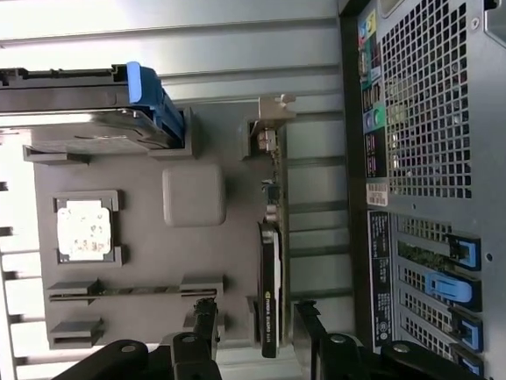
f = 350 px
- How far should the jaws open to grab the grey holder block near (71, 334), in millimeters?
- I'd estimate 23 millimeters.
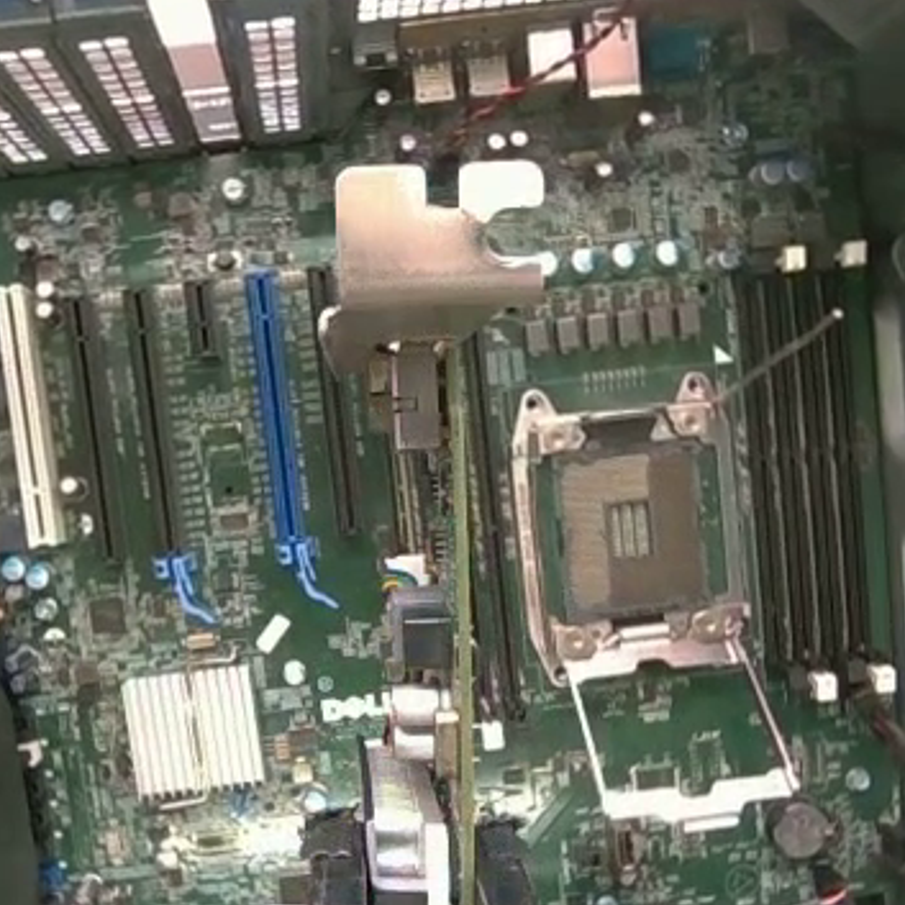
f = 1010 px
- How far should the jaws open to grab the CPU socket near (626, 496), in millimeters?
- I'd estimate 76 millimeters.
